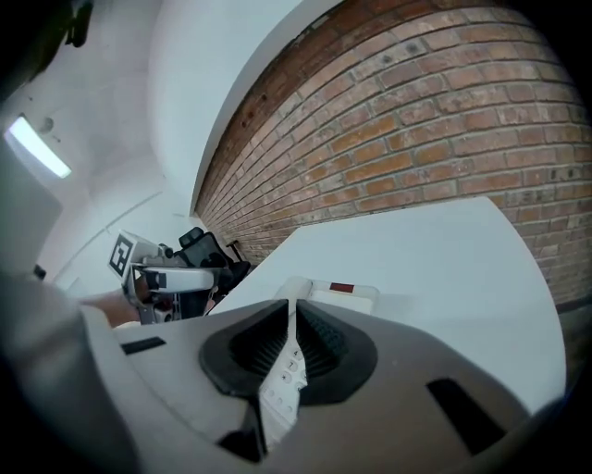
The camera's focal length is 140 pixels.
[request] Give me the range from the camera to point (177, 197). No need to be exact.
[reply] Roughly 210 centimeters from the viewpoint.
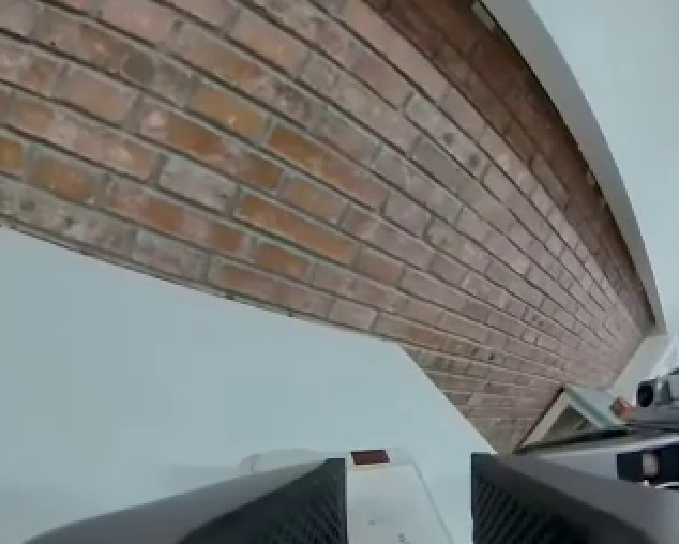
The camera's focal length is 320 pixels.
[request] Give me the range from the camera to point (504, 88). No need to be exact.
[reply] Roughly 58 centimeters from the viewpoint.
